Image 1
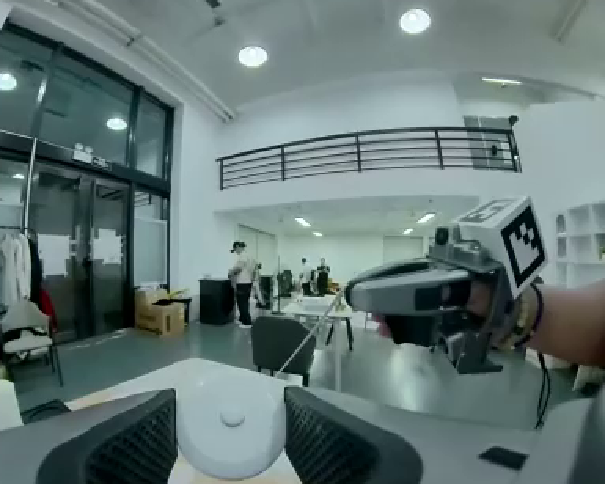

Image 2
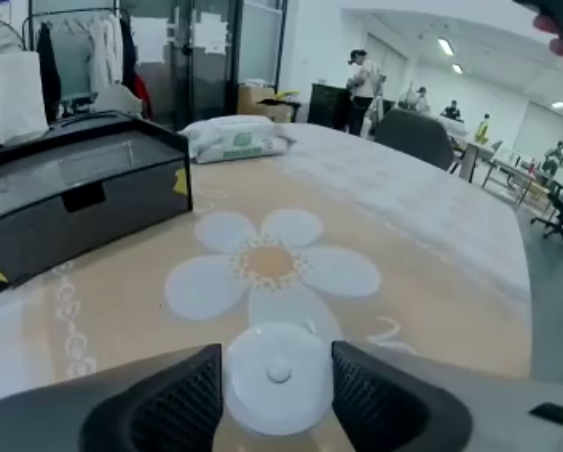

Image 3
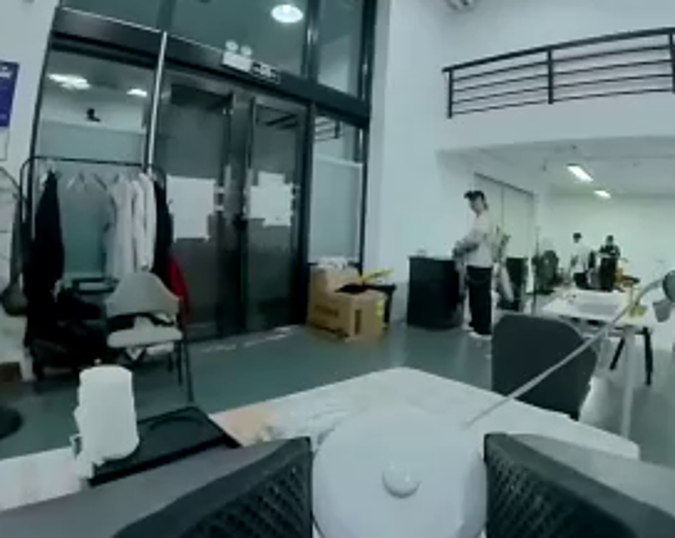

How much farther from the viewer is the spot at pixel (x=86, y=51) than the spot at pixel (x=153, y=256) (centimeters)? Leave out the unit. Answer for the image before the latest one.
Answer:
160
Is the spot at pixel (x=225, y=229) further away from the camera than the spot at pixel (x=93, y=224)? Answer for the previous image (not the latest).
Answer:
yes
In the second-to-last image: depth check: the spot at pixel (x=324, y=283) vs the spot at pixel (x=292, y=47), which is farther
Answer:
spot at pixel (x=292, y=47)
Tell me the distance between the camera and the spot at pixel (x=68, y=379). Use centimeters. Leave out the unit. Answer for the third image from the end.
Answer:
133
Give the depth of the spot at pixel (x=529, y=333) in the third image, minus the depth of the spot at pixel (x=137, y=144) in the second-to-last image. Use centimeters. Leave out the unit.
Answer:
114
